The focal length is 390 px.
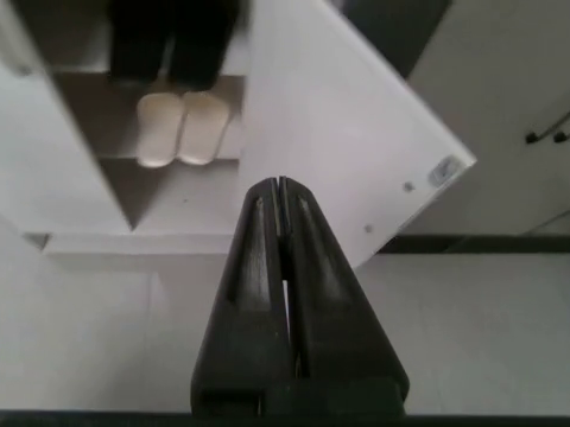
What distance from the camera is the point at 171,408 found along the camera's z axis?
0.83 metres

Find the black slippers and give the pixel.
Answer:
[200, 45]

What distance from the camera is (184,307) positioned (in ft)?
3.09

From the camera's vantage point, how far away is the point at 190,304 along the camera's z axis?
94.6cm

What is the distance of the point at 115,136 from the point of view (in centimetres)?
72.9

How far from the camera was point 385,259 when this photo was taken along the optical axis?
1.10 metres
